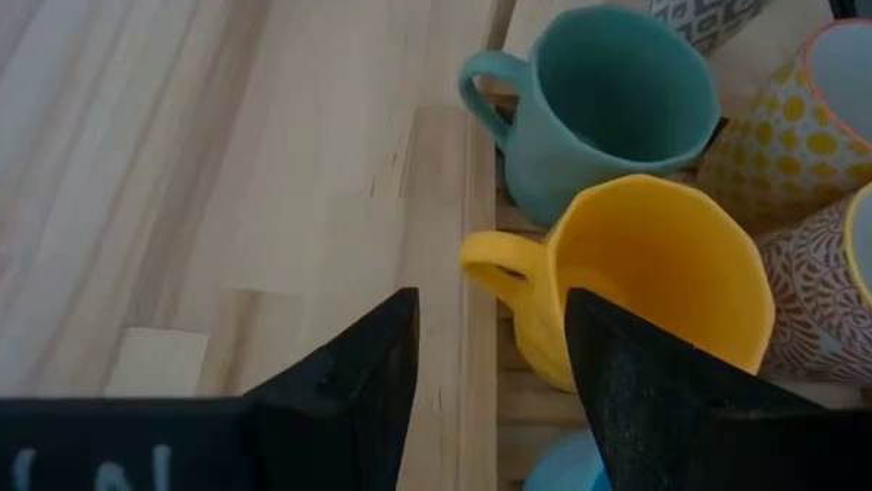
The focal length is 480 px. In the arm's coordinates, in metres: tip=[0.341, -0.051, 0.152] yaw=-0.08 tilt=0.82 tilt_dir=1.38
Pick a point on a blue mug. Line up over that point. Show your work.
Blue mug: pixel (569, 466)
Spot straight below the gripper: (445, 400)
Gap right in the picture ~ 0.047 m
Gap up in the picture ~ -0.031 m
Picture right, in the arm's axes = (cos(yaw), sin(yaw)) = (cos(-0.08), sin(-0.08)) = (0.997, -0.080)
Picture up, in the arm's axes = (-sin(yaw), cos(yaw)) = (0.080, 0.997)
Move = gap right * picture right + gap up * picture up = 0.047 * (0.997, -0.080) + (-0.031) * (0.080, 0.997) = (0.044, -0.035) m
Target = tip + move = (0.341, -0.051) + (0.044, -0.035) = (0.385, -0.086) m
Distance to move = sqrt(0.044**2 + (-0.035)**2) = 0.056 m
Lined up already (within 0.02 m)? 0.056 >= 0.02, so no
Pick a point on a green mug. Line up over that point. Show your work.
Green mug: pixel (619, 110)
Spot straight below the gripper: (445, 400)
Gap right in the picture ~ 0.091 m
Gap up in the picture ~ 0.148 m
Picture right, in the arm's axes = (cos(yaw), sin(yaw)) = (cos(-0.08), sin(-0.08)) = (0.997, -0.080)
Picture up, in the arm's axes = (-sin(yaw), cos(yaw)) = (0.080, 0.997)
Move = gap right * picture right + gap up * picture up = 0.091 * (0.997, -0.080) + 0.148 * (0.080, 0.997) = (0.103, 0.140) m
Target = tip + move = (0.341, -0.051) + (0.103, 0.140) = (0.444, 0.089) m
Distance to move = sqrt(0.103**2 + 0.140**2) = 0.174 m
Lined up already (within 0.02 m)? 0.174 >= 0.02, so no
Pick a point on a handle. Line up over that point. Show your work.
Handle: pixel (494, 65)
Spot straight below the gripper: (445, 400)
Gap right in the picture ~ 0.014 m
Gap up in the picture ~ 0.140 m
Picture right, in the arm's axes = (cos(yaw), sin(yaw)) = (cos(-0.08), sin(-0.08)) = (0.997, -0.080)
Picture up, in the arm's axes = (-sin(yaw), cos(yaw)) = (0.080, 0.997)
Move = gap right * picture right + gap up * picture up = 0.014 * (0.997, -0.080) + 0.140 * (0.080, 0.997) = (0.025, 0.138) m
Target = tip + move = (0.341, -0.051) + (0.025, 0.138) = (0.366, 0.087) m
Distance to move = sqrt(0.025**2 + 0.138**2) = 0.140 m
Lined up already (within 0.02 m)? 0.140 >= 0.02, so no
